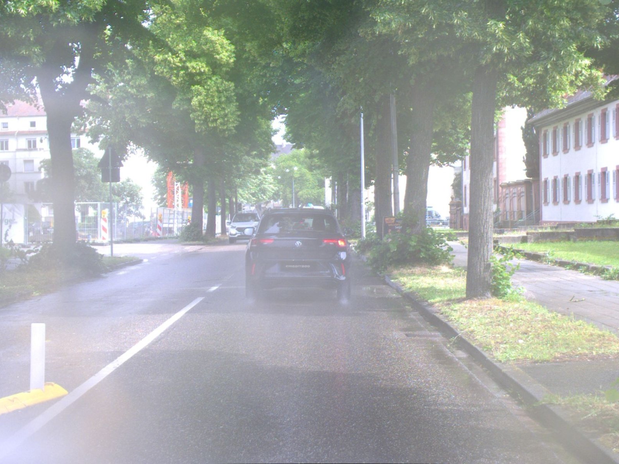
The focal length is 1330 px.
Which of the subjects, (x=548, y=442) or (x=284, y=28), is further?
(x=284, y=28)

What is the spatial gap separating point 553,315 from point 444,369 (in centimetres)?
388

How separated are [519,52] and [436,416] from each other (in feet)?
30.6

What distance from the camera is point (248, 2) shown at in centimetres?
3583

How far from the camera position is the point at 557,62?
18.3m

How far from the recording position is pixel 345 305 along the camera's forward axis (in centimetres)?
2097

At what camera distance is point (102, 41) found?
99.2ft

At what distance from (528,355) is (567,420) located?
126 inches

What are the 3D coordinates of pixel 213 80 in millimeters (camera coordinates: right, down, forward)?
(-4683, -7338, 64512)

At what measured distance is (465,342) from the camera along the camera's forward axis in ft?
49.3

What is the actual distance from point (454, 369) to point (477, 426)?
3144mm

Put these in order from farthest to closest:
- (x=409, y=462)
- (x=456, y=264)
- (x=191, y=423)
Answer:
(x=456, y=264) → (x=191, y=423) → (x=409, y=462)

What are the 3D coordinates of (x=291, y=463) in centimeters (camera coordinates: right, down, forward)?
(-10, 137, 791)

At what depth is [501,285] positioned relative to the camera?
19140mm

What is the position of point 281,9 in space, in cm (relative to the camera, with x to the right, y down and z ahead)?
(-75, -601, 3596)

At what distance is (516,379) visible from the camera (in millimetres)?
11403

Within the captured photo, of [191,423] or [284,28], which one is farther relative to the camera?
[284,28]

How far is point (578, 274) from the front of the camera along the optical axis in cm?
2616

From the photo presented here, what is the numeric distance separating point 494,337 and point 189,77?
51615 millimetres

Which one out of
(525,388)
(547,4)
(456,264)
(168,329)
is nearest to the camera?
(525,388)

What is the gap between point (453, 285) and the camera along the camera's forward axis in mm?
22562

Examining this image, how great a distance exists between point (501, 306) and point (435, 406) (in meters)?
7.94

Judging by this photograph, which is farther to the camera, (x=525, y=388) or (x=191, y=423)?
(x=525, y=388)
